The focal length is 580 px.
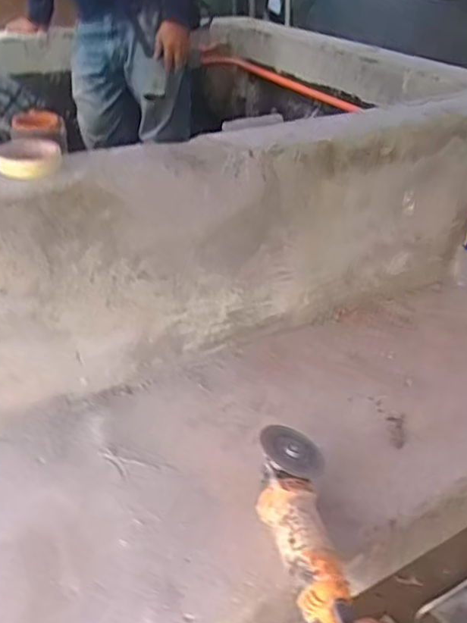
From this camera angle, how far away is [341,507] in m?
0.894

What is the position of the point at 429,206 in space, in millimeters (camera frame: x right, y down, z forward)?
(436, -234, 1281)

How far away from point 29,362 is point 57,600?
386mm

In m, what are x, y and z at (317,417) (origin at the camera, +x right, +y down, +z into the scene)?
(0.148, 0.187, 1.016)

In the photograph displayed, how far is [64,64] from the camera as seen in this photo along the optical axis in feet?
6.883

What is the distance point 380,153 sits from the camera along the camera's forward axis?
113.9 cm

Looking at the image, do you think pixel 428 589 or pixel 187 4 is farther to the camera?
pixel 187 4

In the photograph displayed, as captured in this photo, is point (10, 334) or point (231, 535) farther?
point (10, 334)

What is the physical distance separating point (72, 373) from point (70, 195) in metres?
0.326

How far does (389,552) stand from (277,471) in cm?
24.1

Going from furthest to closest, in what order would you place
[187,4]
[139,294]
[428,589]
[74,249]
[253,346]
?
[187,4]
[428,589]
[253,346]
[139,294]
[74,249]

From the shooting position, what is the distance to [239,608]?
0.732 m

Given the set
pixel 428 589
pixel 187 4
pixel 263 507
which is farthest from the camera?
pixel 187 4

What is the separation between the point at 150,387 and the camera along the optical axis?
1111mm

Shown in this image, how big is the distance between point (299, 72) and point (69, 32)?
2.655 feet

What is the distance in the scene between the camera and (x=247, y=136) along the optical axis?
3.704ft

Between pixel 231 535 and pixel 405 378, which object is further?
pixel 405 378

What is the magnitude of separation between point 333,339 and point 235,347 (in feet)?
0.682

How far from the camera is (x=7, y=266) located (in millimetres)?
889

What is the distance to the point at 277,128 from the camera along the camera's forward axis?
115.9cm

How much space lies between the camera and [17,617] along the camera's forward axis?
0.729 m

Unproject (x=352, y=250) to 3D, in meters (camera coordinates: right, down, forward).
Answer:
(0.255, -0.131, 1.242)

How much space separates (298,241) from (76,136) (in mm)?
1343
